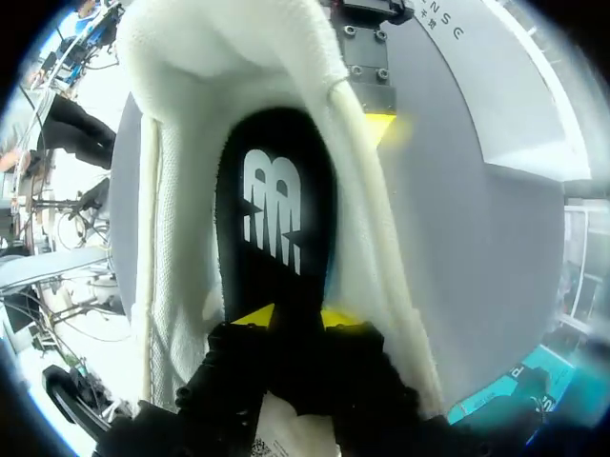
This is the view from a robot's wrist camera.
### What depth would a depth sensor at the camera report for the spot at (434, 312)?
Around 0.125 metres.

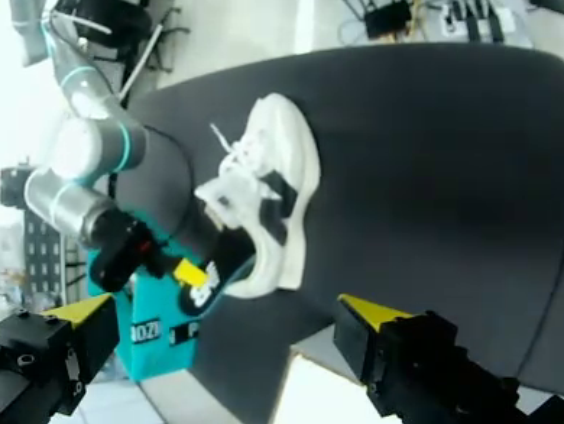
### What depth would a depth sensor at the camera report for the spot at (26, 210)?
Around 2.035 metres.

